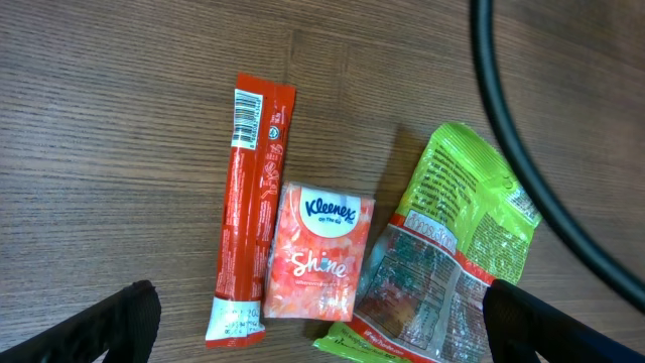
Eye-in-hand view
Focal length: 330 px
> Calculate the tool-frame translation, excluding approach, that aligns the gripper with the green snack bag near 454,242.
Move 8.9 cm right and 6.2 cm down.
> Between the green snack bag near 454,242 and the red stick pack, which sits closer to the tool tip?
The red stick pack, it's closer.
